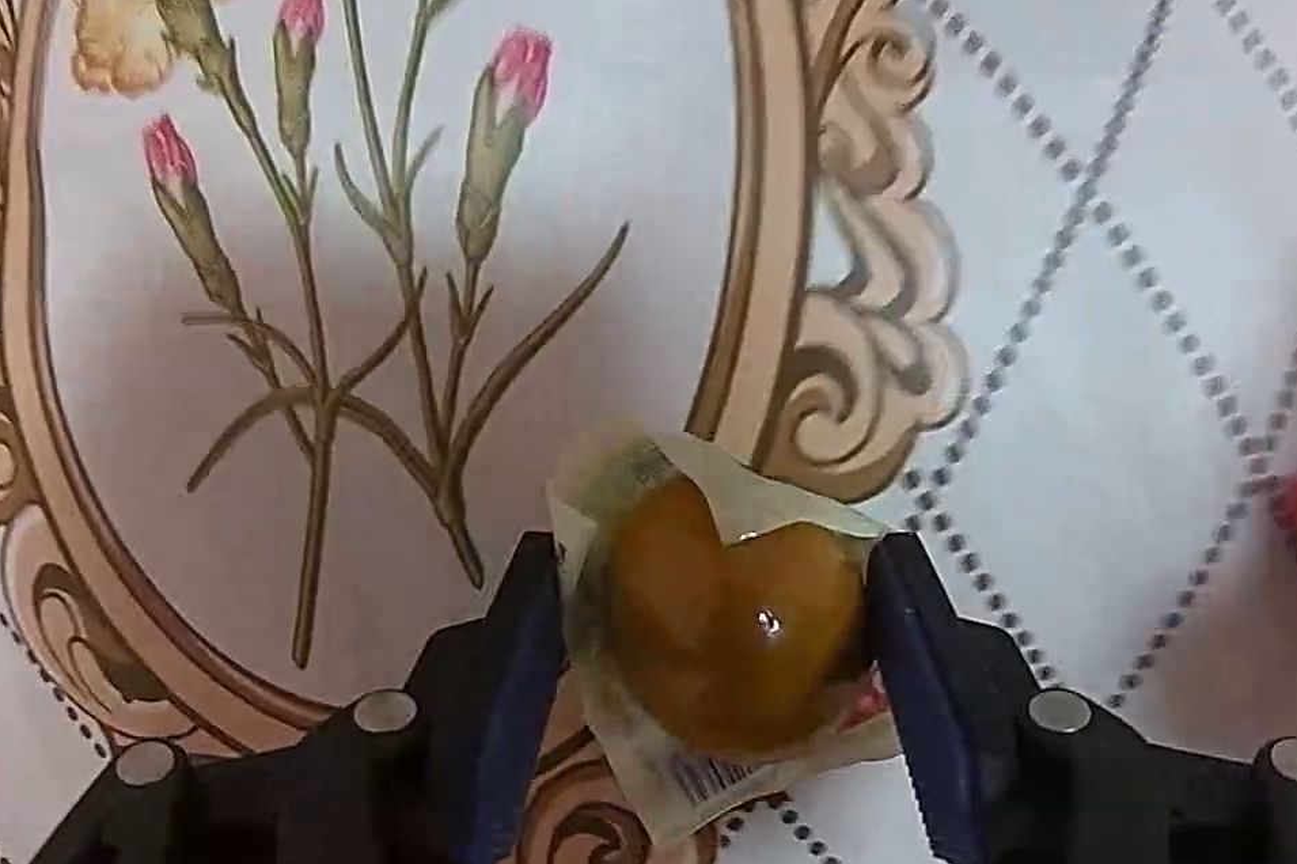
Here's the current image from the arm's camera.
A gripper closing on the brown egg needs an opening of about 0.037 m.
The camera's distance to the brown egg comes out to 0.103 m.
